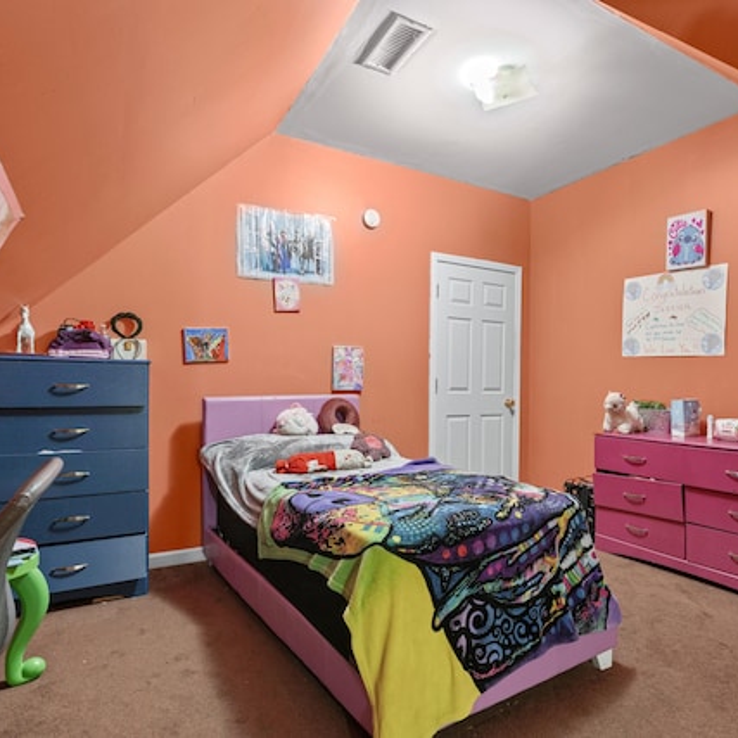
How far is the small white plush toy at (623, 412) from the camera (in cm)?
342.3
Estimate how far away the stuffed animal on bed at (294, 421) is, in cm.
320.9
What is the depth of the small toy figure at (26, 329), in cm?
260.5
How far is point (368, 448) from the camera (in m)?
2.93
